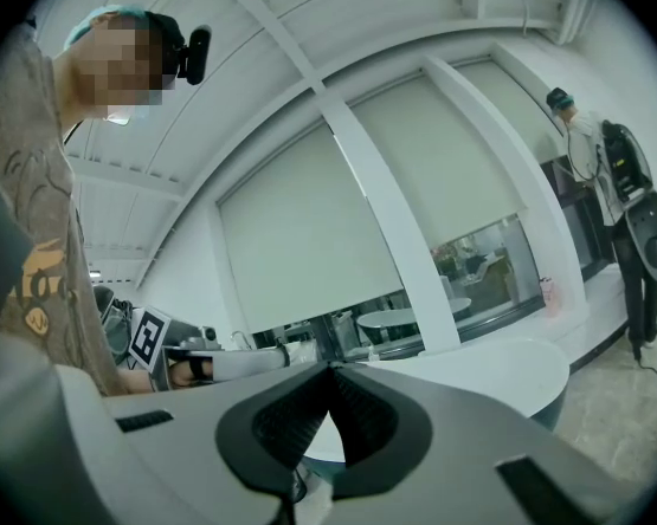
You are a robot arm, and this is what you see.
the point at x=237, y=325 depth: 160 cm
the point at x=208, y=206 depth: 183 cm
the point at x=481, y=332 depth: 96 cm
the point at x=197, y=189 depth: 171 cm
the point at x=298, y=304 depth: 142 cm
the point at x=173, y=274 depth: 211 cm
